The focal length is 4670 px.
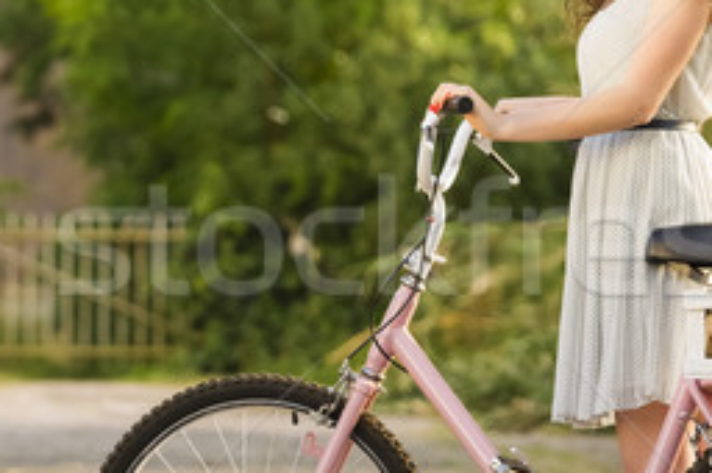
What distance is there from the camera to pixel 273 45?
39.3 m

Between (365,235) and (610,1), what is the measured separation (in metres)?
29.7

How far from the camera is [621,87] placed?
8.49 metres

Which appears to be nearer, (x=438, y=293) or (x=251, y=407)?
(x=251, y=407)

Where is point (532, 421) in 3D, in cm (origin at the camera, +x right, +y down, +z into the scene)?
(106, 111, 2808)

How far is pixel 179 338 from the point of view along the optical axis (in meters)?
41.0

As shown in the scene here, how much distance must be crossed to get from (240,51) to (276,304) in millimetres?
2195

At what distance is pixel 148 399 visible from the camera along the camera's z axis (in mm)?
33094

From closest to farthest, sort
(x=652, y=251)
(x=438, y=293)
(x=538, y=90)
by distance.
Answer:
(x=652, y=251), (x=438, y=293), (x=538, y=90)

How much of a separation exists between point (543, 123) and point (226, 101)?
30962 mm

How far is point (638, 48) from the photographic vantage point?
8.52m

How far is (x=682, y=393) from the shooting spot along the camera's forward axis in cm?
843

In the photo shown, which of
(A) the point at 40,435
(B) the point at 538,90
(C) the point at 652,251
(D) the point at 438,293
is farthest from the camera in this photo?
(B) the point at 538,90

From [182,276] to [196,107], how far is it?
1938mm

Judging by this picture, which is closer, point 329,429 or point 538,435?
point 329,429

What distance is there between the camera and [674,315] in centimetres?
862

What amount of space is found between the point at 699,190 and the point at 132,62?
31485mm

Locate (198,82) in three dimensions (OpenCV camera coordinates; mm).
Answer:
(-1342, -1319, 39970)

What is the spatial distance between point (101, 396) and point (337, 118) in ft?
17.7

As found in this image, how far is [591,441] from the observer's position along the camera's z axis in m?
27.4

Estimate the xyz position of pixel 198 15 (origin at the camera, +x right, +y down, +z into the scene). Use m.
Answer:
(-1.32, -1.85, 39.25)

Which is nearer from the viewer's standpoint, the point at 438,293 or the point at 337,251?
the point at 438,293

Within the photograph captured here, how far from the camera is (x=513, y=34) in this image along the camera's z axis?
37.9 metres
